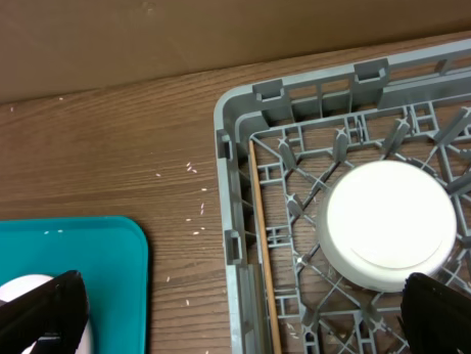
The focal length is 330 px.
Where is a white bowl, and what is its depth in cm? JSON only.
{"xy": [385, 217], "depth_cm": 26.5}
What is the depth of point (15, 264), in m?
0.450
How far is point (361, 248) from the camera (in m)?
0.264
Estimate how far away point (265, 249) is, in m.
0.361
